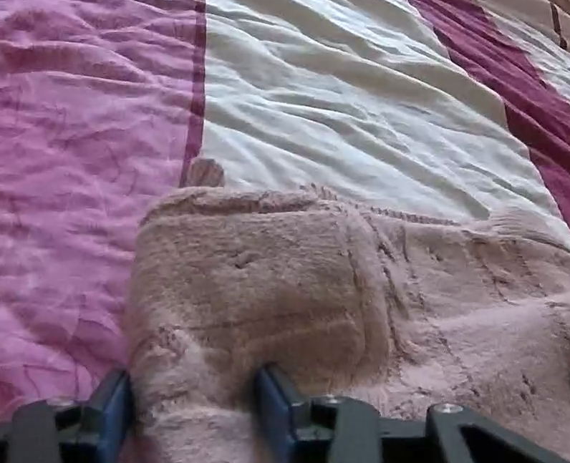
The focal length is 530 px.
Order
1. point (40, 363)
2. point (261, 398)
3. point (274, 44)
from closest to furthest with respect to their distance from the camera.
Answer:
point (261, 398) < point (40, 363) < point (274, 44)

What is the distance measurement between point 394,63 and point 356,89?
8.2cm

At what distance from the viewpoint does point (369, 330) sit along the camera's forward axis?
179mm

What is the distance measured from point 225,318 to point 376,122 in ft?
0.866

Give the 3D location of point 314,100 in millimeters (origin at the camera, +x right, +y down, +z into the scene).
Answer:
(23, -96, 385)

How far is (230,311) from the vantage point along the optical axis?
0.156 meters

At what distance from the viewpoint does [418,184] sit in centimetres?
34.4

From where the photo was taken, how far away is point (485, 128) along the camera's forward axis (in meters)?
0.441

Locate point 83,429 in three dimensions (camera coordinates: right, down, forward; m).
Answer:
(-0.038, 0.039, 0.093)

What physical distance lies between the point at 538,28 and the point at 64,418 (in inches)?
40.06

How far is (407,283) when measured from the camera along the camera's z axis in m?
0.215

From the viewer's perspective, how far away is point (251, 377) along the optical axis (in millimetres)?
144

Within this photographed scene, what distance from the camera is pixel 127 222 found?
0.786 ft

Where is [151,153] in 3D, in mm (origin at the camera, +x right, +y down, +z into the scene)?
(-72, -43, 282)

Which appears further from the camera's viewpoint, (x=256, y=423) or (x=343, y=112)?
(x=343, y=112)

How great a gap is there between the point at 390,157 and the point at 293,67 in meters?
0.120

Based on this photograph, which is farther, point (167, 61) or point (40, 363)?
point (167, 61)

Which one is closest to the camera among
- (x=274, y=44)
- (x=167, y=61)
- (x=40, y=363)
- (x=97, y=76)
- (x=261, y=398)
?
(x=261, y=398)

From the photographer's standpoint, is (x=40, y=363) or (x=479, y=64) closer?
(x=40, y=363)

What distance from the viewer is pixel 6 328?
6.94 inches

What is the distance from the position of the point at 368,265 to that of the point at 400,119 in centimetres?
24.2

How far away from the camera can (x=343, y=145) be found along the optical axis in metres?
0.345

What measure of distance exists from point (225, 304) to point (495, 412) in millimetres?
99
